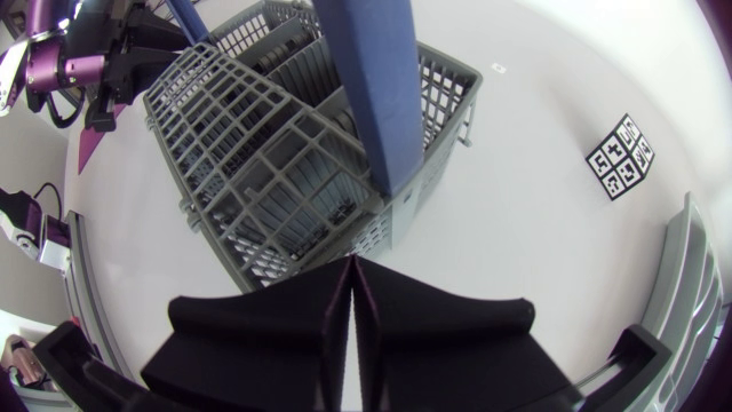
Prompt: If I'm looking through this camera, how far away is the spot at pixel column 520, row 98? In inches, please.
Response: ~9.7 in

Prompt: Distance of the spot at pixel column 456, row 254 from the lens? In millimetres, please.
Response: ~194 mm

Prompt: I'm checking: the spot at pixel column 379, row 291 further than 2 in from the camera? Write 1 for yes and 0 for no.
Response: 1

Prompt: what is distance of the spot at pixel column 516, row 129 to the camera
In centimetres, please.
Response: ~23.0 cm

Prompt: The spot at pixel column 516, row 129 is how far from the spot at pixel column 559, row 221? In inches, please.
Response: ~4.1 in

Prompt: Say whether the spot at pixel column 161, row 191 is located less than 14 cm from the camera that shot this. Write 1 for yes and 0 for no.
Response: 0

